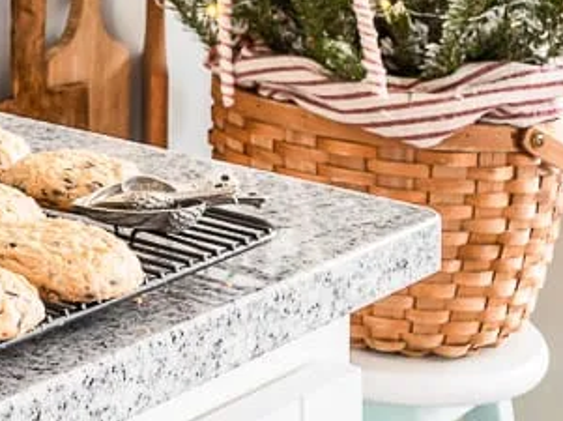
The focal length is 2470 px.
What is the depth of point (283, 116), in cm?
246.8
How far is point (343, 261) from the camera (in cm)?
176.3
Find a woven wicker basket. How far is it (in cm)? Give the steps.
Position in the image: (440, 180)
Endpoints: (212, 105), (545, 270)
Size in the image = √((545 - 212)² + (270 - 105)²) = 372 px
True size ≈ 36.4 cm
Distance = focal length · true size / size in the image = 2470 · 36.4 / 372 = 241.7 cm
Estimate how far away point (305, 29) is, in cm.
245.0
